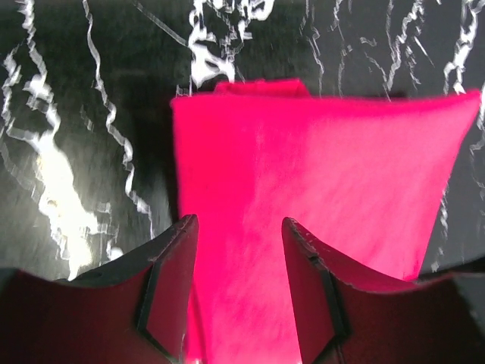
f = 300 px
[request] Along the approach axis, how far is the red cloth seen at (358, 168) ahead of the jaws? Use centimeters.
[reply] About 5.9 cm
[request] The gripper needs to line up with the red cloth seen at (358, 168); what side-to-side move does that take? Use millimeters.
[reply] 81 mm right
